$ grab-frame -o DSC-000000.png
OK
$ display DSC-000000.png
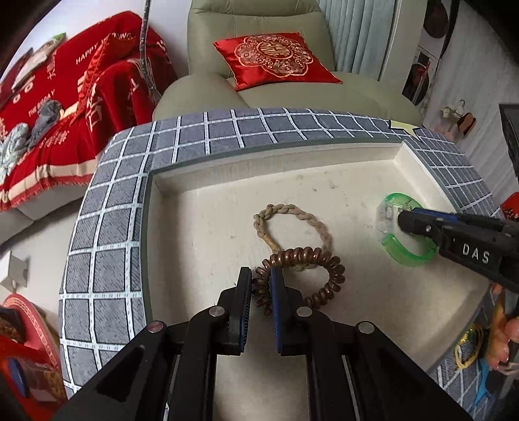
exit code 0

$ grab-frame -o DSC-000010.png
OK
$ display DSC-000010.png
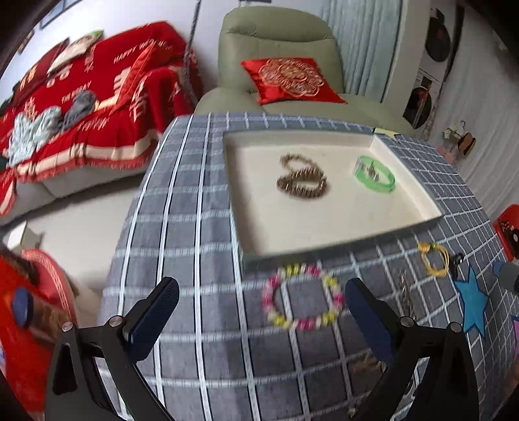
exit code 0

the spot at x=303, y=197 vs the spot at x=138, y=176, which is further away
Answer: The spot at x=138, y=176
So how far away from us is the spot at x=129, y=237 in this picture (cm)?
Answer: 18.6 cm
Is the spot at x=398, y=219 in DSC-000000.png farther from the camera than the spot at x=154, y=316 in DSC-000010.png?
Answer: Yes
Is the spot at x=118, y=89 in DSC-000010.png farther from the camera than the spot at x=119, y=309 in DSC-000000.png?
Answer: Yes
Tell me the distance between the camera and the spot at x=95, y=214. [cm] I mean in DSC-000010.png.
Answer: 86.2 cm
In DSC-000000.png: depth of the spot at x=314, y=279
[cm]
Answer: 13.2 cm
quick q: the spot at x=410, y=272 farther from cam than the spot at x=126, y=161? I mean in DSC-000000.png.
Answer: No
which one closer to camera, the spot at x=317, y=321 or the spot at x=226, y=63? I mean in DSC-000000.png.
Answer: The spot at x=317, y=321
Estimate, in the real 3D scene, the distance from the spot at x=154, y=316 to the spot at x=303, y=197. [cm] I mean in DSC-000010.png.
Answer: 20.3 cm
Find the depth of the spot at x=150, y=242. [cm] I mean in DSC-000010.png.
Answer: 18.9 cm
